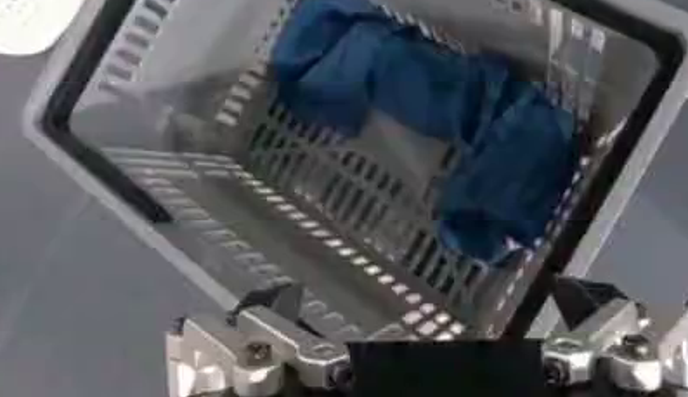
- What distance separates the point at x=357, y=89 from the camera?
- 0.569 metres.
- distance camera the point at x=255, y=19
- 0.578 metres.
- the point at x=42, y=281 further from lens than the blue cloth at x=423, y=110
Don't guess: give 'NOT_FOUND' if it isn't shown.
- Yes.
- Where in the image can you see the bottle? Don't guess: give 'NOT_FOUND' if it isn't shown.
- NOT_FOUND
